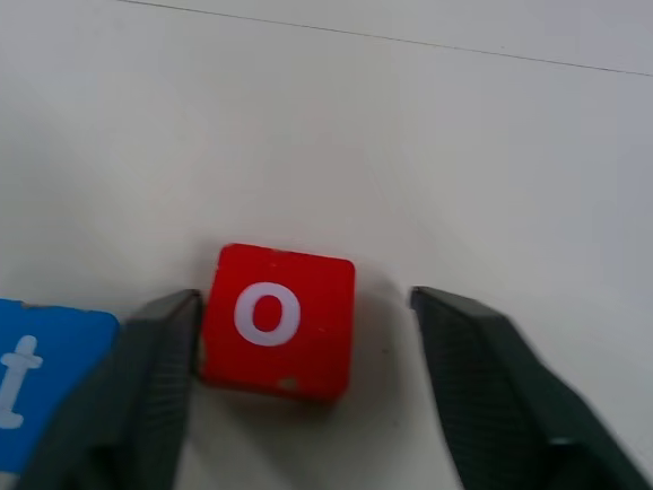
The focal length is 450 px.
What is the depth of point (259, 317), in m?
0.093
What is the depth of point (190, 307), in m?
0.091
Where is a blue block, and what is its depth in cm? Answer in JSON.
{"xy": [9, 382], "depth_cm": 8.3}
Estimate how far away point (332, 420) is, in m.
0.093
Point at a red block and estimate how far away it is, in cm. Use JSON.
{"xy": [277, 318], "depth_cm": 9.3}
